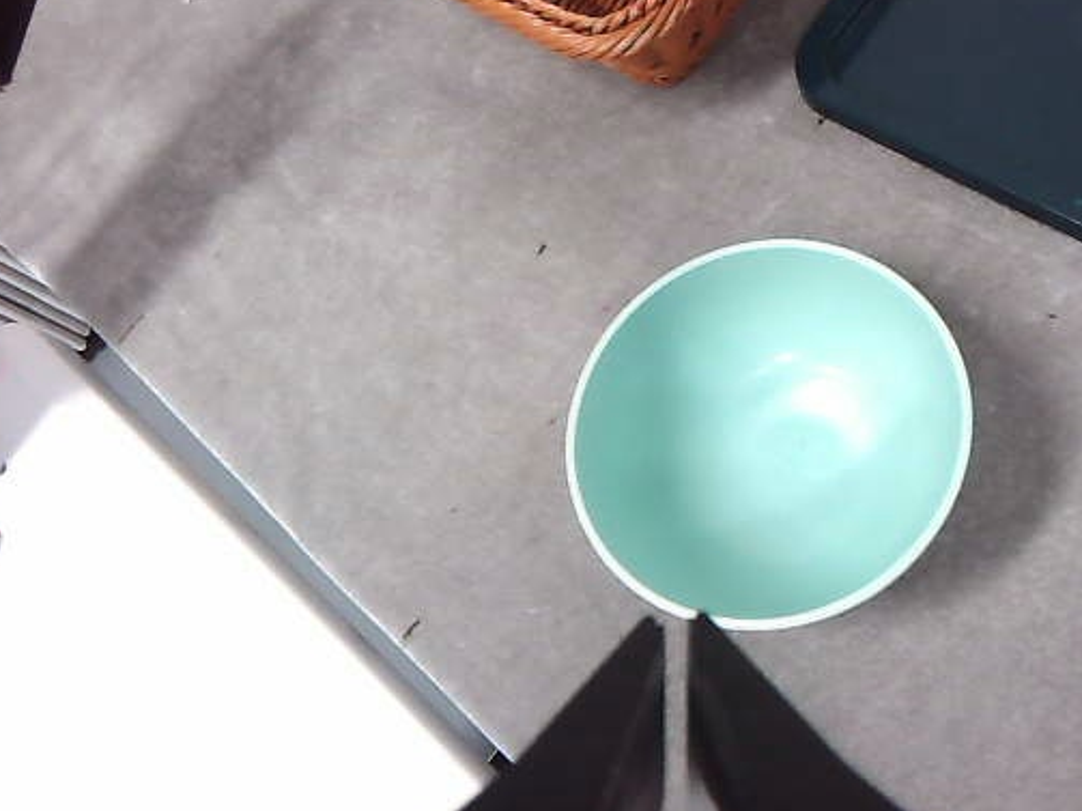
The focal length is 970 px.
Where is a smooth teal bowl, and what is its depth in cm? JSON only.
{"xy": [771, 418], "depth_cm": 33.8}
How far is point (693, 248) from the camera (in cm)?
37.6
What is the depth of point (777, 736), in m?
0.09
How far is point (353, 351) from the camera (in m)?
0.41
